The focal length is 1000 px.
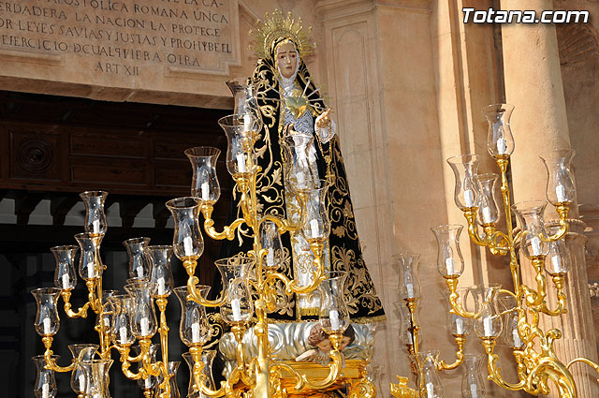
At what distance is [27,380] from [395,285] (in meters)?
2.98

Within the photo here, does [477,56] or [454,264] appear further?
[477,56]

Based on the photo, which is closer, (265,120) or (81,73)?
(265,120)

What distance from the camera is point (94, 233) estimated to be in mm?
5020

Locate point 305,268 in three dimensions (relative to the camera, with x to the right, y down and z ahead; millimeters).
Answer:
(34, 382, 5488)

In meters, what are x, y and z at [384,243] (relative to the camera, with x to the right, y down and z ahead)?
(0.63, 0.33, 7.39)

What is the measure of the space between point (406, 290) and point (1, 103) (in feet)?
11.9

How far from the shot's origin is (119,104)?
24.5 feet

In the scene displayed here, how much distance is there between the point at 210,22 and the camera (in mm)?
7645

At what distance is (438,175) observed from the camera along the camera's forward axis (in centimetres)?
763

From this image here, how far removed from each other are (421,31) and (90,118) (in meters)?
2.65

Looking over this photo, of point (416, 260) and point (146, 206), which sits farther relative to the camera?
point (146, 206)

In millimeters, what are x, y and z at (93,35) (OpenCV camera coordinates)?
(-1496, -1188, 7223)

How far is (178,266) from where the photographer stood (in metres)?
8.28

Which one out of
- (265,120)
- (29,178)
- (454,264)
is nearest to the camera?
(454,264)

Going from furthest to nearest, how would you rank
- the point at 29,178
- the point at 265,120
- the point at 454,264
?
the point at 29,178 → the point at 265,120 → the point at 454,264

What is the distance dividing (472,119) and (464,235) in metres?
0.87

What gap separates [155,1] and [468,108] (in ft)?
8.16

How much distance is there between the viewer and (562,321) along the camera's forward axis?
634 cm

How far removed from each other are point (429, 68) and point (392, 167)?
891 millimetres

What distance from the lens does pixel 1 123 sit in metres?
7.09

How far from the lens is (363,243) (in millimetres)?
7410

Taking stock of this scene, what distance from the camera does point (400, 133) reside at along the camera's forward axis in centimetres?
759
